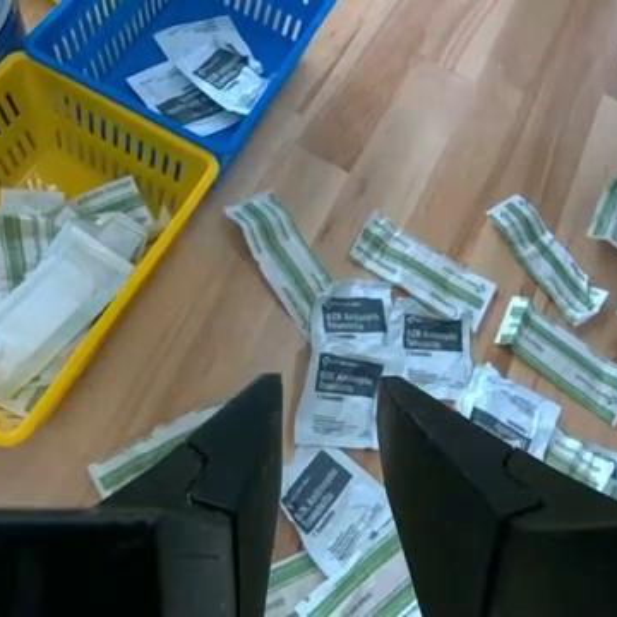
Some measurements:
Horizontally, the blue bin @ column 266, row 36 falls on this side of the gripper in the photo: left
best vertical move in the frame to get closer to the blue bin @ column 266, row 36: up
